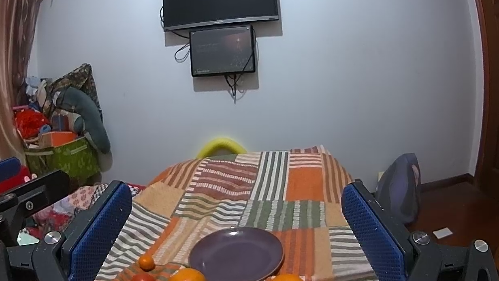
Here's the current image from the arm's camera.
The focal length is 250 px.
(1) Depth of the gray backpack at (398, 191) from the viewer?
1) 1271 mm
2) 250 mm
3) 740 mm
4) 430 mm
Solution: 1
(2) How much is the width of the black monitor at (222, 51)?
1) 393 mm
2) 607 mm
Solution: 1
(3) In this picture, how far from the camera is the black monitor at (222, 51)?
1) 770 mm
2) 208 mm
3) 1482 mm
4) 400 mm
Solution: 3
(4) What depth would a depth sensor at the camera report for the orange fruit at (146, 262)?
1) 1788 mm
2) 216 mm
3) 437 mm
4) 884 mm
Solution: 3
